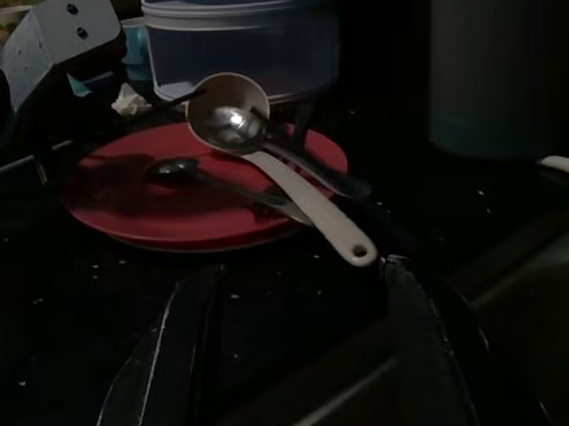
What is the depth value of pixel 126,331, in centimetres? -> 28.3
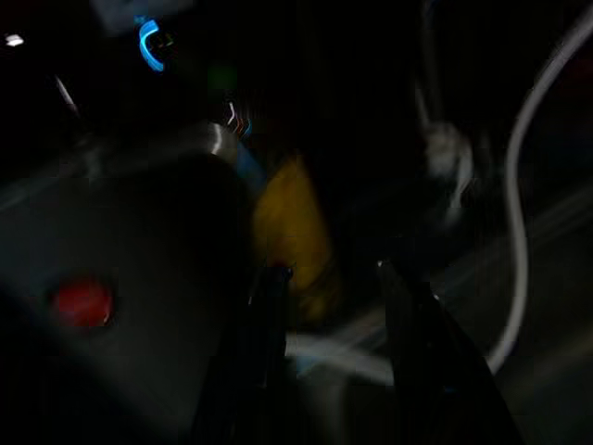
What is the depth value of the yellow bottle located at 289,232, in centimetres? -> 37.7
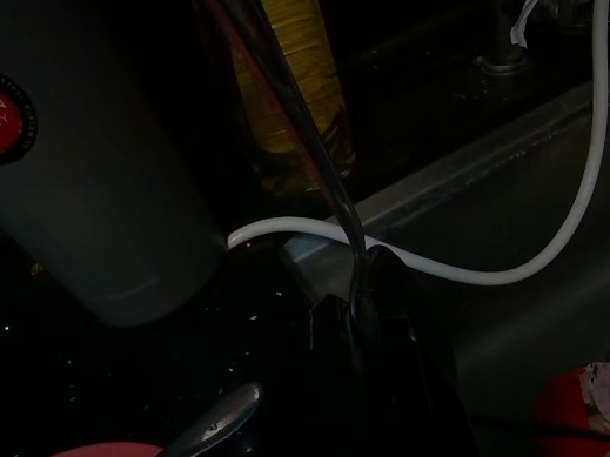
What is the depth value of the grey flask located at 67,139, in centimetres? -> 24.2
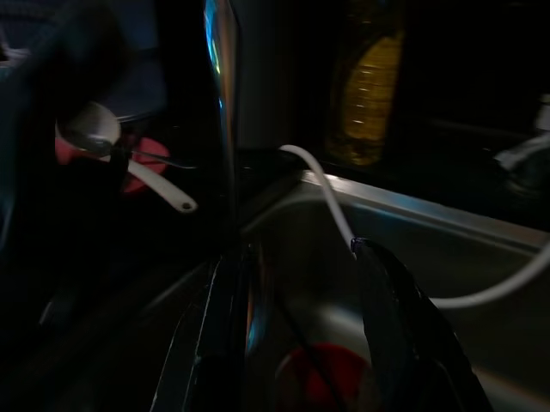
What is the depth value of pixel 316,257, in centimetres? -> 45.1
